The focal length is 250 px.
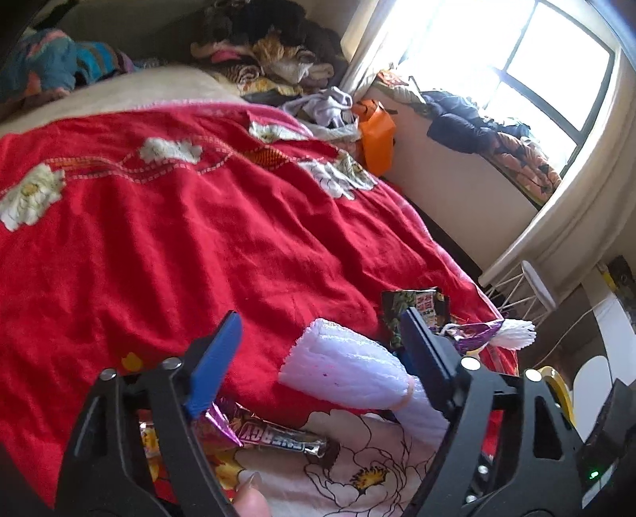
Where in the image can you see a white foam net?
[349, 374]

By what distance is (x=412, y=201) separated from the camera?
1549 millimetres

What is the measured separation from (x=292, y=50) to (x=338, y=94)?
428mm

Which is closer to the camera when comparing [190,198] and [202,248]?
[202,248]

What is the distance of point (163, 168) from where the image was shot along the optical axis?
0.781 ft

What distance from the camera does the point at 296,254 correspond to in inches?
8.80

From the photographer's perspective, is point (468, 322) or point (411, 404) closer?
point (411, 404)

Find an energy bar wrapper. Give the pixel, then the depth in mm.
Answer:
(274, 436), 109 mm

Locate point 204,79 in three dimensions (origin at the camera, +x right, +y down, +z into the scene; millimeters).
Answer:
(-506, -774, 798)

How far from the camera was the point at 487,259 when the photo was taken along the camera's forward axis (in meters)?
1.26

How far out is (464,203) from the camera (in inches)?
50.91

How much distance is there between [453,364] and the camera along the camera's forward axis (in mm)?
70

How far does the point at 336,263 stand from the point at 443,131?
1.42 metres

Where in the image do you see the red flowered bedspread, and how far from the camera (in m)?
[199, 239], 0.181 m

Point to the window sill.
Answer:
(516, 178)

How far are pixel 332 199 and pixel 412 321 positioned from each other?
0.754 feet

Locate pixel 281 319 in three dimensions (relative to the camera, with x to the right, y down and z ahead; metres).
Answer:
(-0.027, 0.049, 0.176)

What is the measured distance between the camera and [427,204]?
147.9 centimetres

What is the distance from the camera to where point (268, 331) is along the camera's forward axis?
6.58 inches

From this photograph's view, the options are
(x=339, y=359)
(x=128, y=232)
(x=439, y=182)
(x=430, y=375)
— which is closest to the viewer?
(x=430, y=375)

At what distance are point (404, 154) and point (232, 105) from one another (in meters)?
1.30
